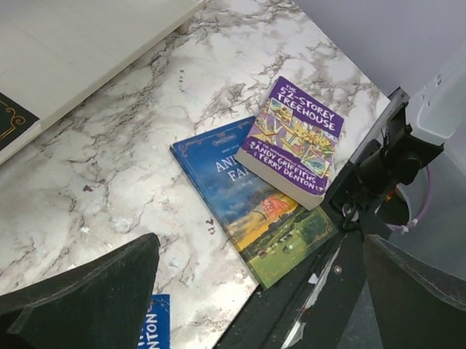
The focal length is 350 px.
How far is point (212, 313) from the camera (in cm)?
36.9
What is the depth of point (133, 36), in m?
0.39
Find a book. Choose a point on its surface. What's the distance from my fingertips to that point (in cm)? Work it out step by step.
Where the fingertips would meet: at (260, 243), depth ≈ 14.9 cm
Book: at (274, 234), depth ≈ 44.1 cm
Ahead = object depth - fingertip depth = 44.1 - 14.9 = 29.2 cm
Right of the fingertips ≈ 0.5 cm
Down from the fingertips ≈ 2.6 cm
Distance = √(ahead² + right² + down²) = √(29.2² + 0.5² + 2.6²) = 29.3 cm
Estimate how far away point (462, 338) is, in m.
0.07
